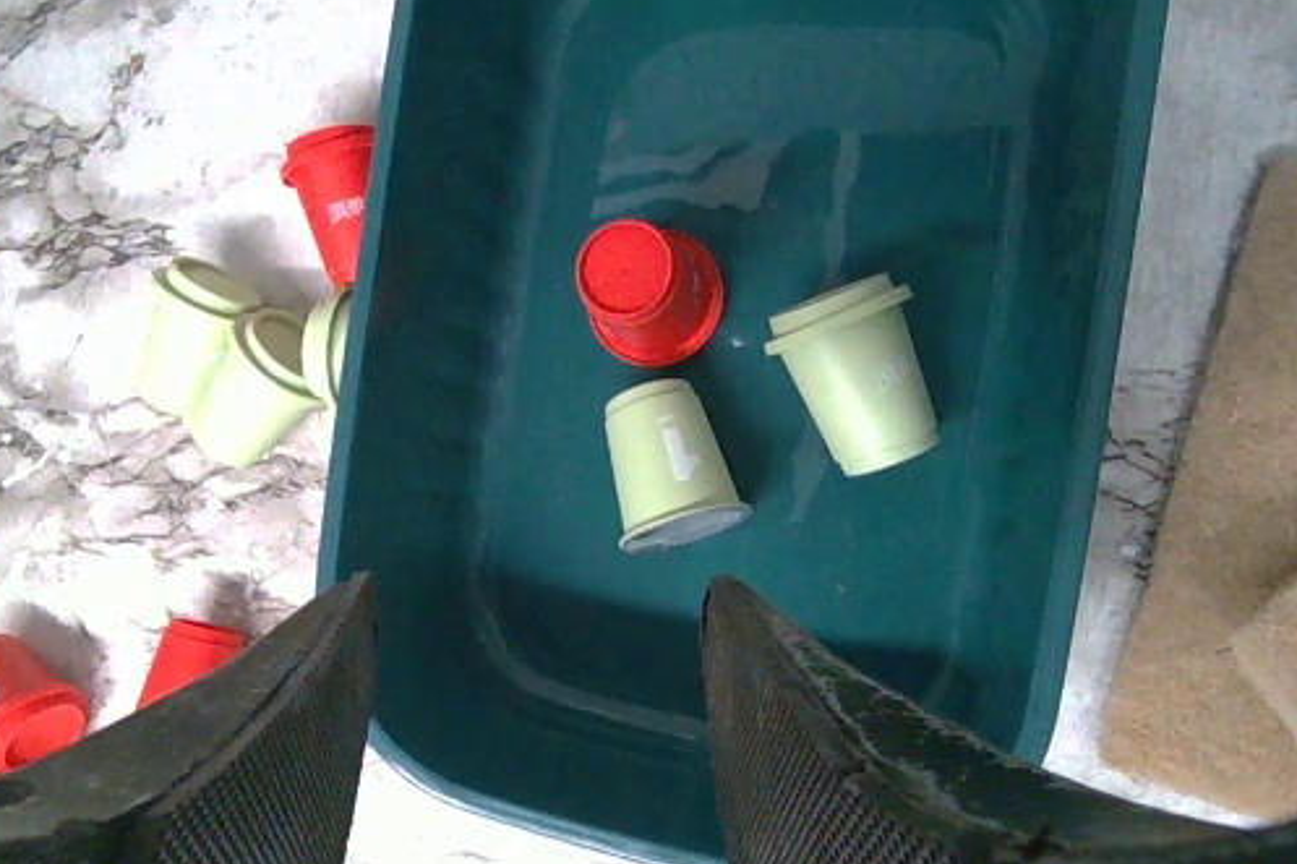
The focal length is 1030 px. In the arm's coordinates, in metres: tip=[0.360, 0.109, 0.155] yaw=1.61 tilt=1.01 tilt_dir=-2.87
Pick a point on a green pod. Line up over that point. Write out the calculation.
Green pod: at (671, 463)
Where the gripper would land: (711, 594)
Error right in the image ≈ -0.003 m
Error up in the image ≈ 0.032 m
Image right, in the arm's axes = (cos(yaw), sin(yaw)) = (cos(1.61), sin(1.61)) = (-0.039, 0.999)
Image up, in the arm's axes = (-sin(yaw), cos(yaw)) = (-0.999, -0.039)
Move = error right × image right + error up × image up = -0.003 × (-0.039, 0.999) + 0.032 × (-0.999, -0.039) = (-0.032, -0.004) m
Target = tip + move = (0.360, 0.109) + (-0.032, -0.004) = (0.328, 0.105) m
Length of the move = √((-0.032)² + (-0.004)²) = 0.032 m
Lined up before the move (within 0.02 m)? 0.032 ≥ 0.02, so no
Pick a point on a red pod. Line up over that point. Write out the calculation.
Red pod: at (651, 288)
Where the gripper would land: (711, 594)
Error right in the image ≈ -0.003 m
Error up in the image ≈ 0.072 m
Image right, in the arm's axes = (cos(yaw), sin(yaw)) = (cos(1.61), sin(1.61)) = (-0.039, 0.999)
Image up, in the arm's axes = (-sin(yaw), cos(yaw)) = (-0.999, -0.039)
Move = error right × image right + error up × image up = -0.003 × (-0.039, 0.999) + 0.072 × (-0.999, -0.039) = (-0.072, -0.006) m
Target = tip + move = (0.360, 0.109) + (-0.072, -0.006) = (0.288, 0.103) m
Length of the move = √((-0.072)² + (-0.006)²) = 0.072 m
Lined up before the move (within 0.02 m)? 0.072 ≥ 0.02, so no
